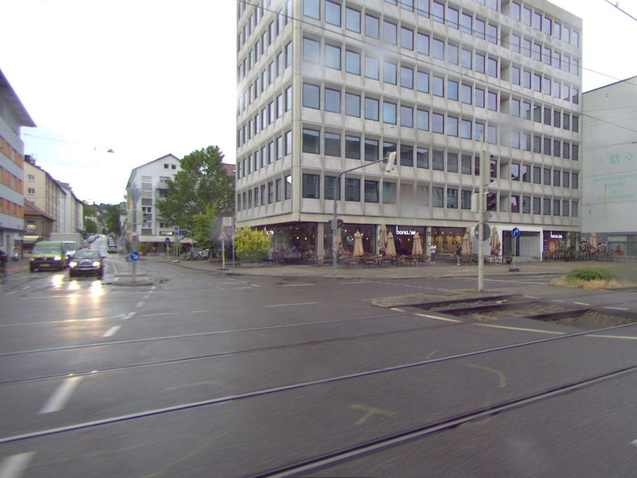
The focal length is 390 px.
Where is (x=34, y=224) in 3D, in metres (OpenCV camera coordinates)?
(-46.60, -2.27, 66.65)

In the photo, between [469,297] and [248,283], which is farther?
[248,283]

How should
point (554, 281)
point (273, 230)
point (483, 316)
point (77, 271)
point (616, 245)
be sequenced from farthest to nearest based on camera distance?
1. point (616, 245)
2. point (273, 230)
3. point (77, 271)
4. point (554, 281)
5. point (483, 316)

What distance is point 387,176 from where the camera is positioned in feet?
109

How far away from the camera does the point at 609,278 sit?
14772 mm

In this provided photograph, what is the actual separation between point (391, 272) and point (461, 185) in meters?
19.8

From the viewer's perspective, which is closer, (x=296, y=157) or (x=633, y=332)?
(x=633, y=332)

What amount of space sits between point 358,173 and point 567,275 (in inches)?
755

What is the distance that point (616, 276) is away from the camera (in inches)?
621

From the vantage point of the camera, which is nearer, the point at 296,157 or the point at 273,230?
the point at 296,157

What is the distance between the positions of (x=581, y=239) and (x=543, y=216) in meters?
7.71

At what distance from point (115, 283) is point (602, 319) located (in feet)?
51.6

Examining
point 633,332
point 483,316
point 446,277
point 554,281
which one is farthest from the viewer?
point 446,277

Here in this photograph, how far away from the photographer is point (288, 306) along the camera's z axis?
856cm

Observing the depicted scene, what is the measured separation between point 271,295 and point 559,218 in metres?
45.3

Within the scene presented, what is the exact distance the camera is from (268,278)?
59.7 ft

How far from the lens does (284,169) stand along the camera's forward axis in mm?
30621

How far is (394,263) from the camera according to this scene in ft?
90.0

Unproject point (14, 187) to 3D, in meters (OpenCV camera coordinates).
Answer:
(-36.93, -6.03, 49.61)

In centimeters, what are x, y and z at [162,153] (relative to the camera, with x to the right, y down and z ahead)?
(-2915, -1540, 7501)

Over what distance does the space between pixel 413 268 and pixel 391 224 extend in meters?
11.1

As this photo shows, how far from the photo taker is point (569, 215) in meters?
46.1

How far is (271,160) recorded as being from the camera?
108 ft
